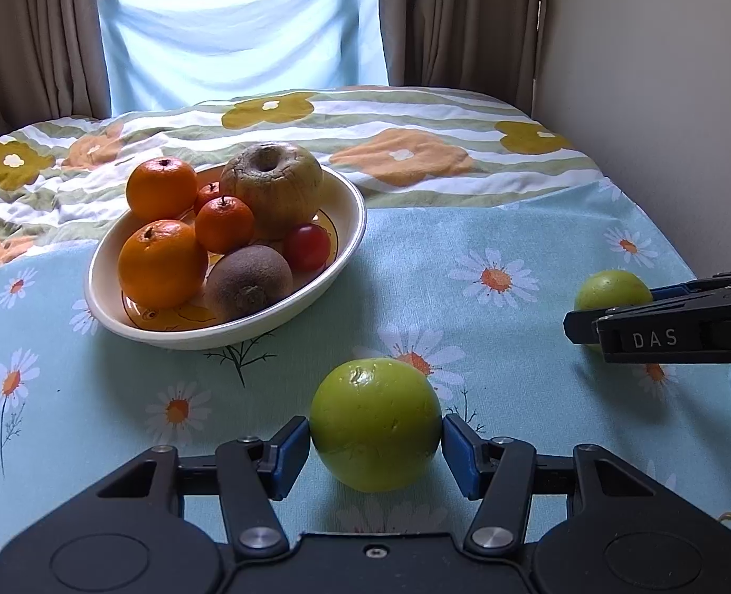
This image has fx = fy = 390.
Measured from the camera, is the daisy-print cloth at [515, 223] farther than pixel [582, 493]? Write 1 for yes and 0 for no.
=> 1
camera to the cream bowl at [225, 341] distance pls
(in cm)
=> 19.6 cm or so.
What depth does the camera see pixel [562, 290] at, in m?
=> I'd estimate 0.251 m.
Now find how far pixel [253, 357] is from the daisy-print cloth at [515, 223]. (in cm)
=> It's about 23.0 cm.
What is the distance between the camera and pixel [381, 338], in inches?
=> Pixel [381, 338] sits about 8.8 in away.
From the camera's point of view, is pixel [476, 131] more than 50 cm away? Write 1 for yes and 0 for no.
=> 1
